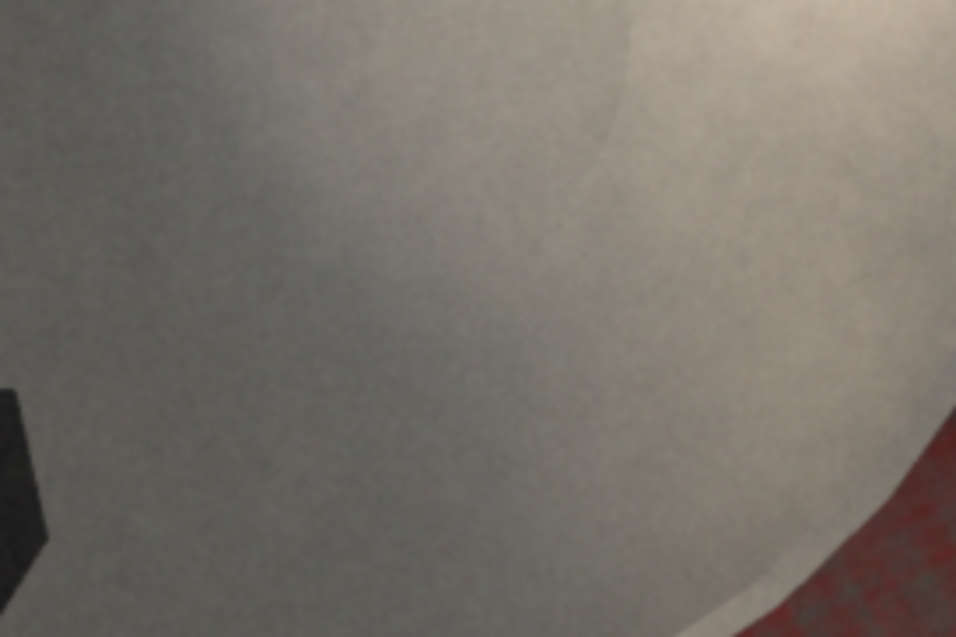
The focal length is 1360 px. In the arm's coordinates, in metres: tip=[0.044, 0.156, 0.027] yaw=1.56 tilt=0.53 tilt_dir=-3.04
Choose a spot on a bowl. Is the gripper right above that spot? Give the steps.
Bowl: at (386, 68)
Going straight down, the gripper lands at: (607, 422)
Offset right in the picture ≈ -0.034 m
Offset up in the picture ≈ 0.048 m
Picture right, in the arm's axes = (cos(yaw), sin(yaw)) = (cos(1.56), sin(1.56)) = (0.011, 1.000)
Picture up, in the arm's axes = (-sin(yaw), cos(yaw)) = (-1.000, 0.011)
Move = offset right × picture right + offset up × picture up = -0.034 × (0.011, 1.000) + 0.048 × (-1.000, 0.011) = (-0.048, -0.033) m
Target = tip + move = (0.044, 0.156) + (-0.048, -0.033) = (-0.004, 0.123) m
Length of the move = √((-0.048)² + (-0.033)²) = 0.058 m
Lined up (within 0.02 m)? 0.058 ≥ 0.02, so no
